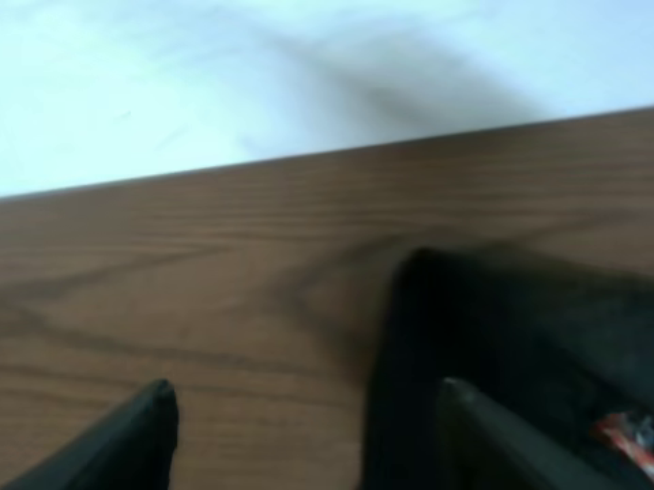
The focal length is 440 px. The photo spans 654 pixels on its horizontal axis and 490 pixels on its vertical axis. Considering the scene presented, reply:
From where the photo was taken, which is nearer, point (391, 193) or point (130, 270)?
point (391, 193)

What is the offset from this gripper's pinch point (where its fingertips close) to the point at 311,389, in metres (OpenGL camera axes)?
(-0.003, -0.041, -0.134)

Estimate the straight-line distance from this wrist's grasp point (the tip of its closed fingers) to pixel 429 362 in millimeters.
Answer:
141

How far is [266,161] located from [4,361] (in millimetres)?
220

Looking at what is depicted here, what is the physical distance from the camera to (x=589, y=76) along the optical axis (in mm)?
228

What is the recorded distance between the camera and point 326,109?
25.4 cm

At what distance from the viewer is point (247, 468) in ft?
0.720

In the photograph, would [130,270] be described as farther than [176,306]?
Yes

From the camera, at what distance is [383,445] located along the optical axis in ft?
0.689

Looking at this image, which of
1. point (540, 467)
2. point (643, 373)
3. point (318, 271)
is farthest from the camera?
point (318, 271)

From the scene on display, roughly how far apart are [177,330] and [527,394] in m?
0.191

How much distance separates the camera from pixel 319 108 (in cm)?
25.3

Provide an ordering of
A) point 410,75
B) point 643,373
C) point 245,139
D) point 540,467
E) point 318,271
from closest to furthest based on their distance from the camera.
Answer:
point 540,467 < point 643,373 < point 410,75 < point 318,271 < point 245,139

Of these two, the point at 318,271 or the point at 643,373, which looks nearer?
the point at 643,373

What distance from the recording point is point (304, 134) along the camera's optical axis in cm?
27.4

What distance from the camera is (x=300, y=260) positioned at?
26.4 cm

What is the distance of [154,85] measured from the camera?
239mm

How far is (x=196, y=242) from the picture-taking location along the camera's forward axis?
28.7cm

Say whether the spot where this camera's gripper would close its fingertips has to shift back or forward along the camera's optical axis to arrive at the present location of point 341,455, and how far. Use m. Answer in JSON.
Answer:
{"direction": "forward", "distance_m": 0.117}

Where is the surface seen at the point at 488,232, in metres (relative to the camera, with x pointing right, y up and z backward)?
(0.087, 0.007, -0.244)

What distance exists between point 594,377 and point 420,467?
3.48 inches

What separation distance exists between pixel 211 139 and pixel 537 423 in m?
0.237

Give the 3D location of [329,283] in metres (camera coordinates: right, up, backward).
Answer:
(0.001, -0.022, -0.253)

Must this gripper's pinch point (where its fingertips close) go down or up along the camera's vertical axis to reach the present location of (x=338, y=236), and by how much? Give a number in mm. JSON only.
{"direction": "up", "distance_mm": 39}

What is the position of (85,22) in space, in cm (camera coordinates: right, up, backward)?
(-11.6, 10.7, -20.5)

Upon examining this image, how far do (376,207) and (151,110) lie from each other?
0.146 metres

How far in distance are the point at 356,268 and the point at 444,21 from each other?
131 millimetres
